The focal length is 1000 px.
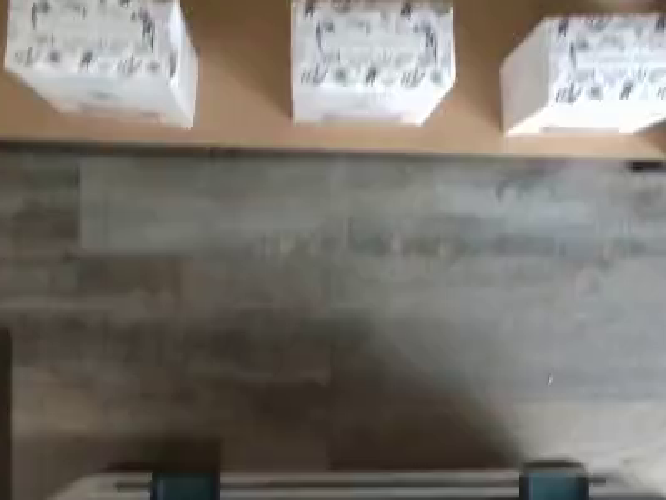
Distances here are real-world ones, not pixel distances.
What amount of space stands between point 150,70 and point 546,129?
0.35 m

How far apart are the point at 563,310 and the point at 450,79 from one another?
343 mm

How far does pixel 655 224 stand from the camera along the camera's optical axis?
99.8 centimetres

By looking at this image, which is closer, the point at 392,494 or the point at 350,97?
the point at 392,494

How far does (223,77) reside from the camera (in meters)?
0.91

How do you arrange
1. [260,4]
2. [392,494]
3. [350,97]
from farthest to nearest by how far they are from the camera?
[260,4] → [350,97] → [392,494]

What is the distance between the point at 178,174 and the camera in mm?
987

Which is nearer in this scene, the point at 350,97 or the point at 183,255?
the point at 350,97

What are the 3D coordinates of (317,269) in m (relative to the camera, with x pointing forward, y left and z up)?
(0.987, 0.016, -0.019)

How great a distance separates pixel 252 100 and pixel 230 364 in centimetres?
25.8

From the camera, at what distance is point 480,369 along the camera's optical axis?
38.90 inches

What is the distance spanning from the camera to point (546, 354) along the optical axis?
3.249 ft

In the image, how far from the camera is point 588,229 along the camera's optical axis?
995 mm

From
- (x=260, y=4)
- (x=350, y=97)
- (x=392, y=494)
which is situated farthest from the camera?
(x=260, y=4)

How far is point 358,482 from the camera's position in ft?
2.31

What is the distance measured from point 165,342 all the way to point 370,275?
0.21 meters

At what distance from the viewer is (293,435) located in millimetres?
982

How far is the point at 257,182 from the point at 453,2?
0.839 ft

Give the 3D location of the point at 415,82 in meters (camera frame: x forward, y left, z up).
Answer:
(0.736, -0.061, 0.123)

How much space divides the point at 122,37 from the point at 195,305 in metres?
0.33

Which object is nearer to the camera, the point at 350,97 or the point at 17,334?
the point at 350,97

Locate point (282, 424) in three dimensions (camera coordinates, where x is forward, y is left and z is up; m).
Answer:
(0.982, 0.050, -0.170)

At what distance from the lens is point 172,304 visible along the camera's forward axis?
0.98 meters
